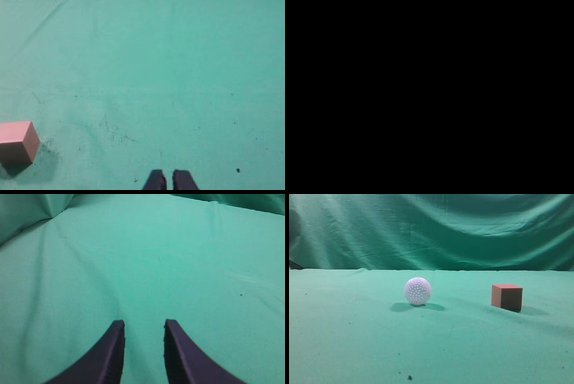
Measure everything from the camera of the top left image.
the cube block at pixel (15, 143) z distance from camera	29.4 cm
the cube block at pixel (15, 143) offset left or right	13.8 cm left
